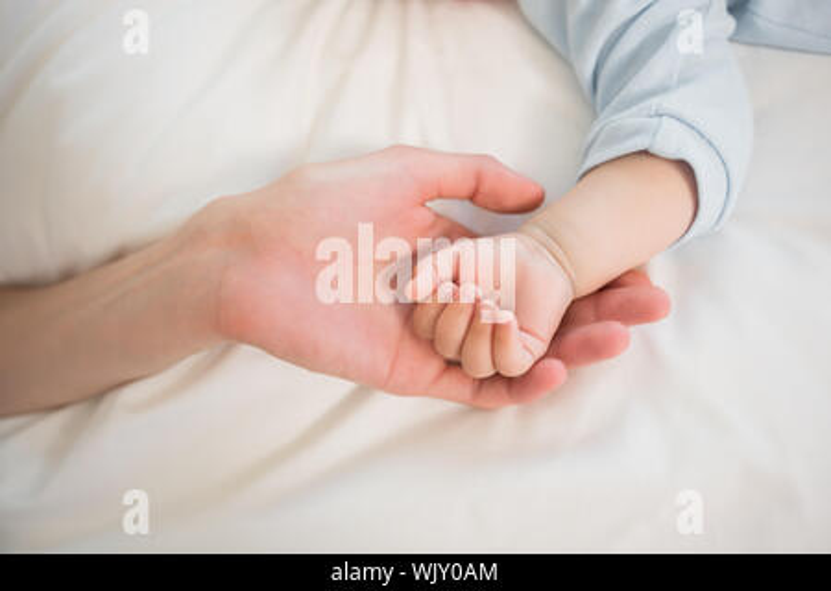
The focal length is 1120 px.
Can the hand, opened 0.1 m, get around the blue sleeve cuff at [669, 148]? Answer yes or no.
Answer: yes
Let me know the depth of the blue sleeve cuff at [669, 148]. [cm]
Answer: 39.9
